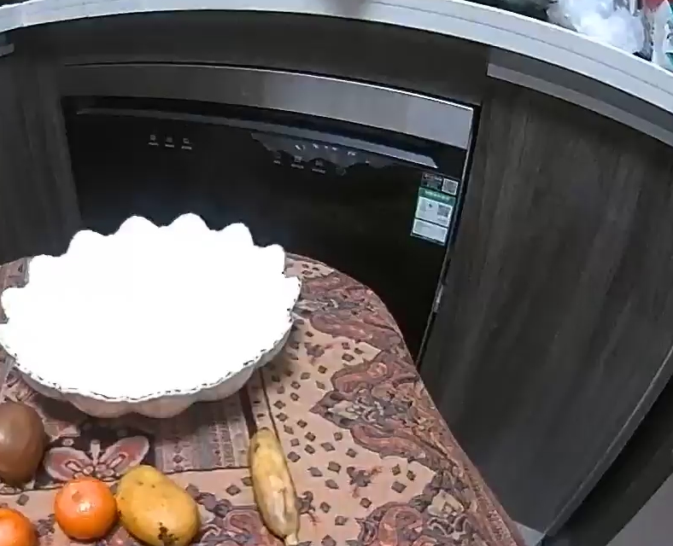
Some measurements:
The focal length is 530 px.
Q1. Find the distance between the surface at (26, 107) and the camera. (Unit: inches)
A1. I'd say 27.7 in.

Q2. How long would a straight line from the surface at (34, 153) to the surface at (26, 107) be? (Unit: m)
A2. That's roughly 0.084 m.

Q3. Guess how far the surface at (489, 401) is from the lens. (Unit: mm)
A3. Its depth is about 732 mm.

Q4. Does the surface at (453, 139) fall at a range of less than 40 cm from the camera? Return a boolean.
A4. False

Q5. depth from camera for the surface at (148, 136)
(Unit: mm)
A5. Depth: 708 mm.

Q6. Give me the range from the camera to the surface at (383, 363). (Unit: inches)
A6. Looks like 20.2 in.

